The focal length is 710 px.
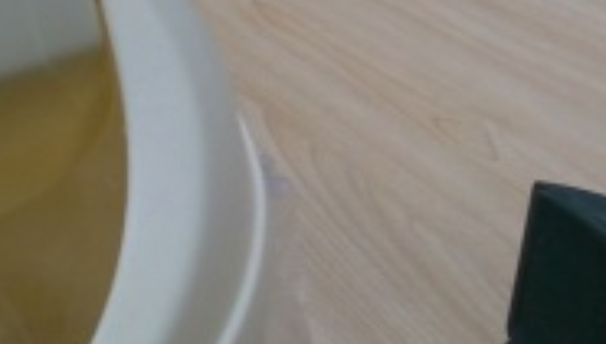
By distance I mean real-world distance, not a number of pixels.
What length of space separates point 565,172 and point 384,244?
0.268 feet

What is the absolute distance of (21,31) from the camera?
0.259ft

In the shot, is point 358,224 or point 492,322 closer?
point 492,322

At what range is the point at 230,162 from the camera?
0.102 meters

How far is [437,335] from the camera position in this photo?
257mm

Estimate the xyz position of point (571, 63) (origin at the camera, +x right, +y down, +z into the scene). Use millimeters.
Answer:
(119, -49, 354)

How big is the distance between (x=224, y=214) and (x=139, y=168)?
15 millimetres

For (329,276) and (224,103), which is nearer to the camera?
(224,103)

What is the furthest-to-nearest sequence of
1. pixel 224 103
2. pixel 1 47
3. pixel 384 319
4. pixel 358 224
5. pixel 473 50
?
pixel 473 50 > pixel 358 224 > pixel 384 319 > pixel 224 103 > pixel 1 47

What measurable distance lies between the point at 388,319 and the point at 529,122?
4.67 inches

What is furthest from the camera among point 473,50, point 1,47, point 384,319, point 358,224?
point 473,50

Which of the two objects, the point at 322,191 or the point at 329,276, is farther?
the point at 322,191

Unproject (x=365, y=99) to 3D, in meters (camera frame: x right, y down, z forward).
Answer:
(0.026, -0.033, 0.336)

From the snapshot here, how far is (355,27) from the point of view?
1.222ft

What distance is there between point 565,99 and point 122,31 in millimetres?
283

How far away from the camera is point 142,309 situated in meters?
0.084

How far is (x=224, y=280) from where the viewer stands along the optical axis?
98mm

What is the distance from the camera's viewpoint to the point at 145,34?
0.091 meters

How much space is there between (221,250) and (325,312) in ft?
0.558

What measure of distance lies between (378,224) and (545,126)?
9.1 centimetres

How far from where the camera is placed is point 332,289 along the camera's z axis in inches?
10.51

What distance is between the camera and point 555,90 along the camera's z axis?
34.3cm

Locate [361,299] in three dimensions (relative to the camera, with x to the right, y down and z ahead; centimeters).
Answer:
(2.0, 4.6, 26.5)
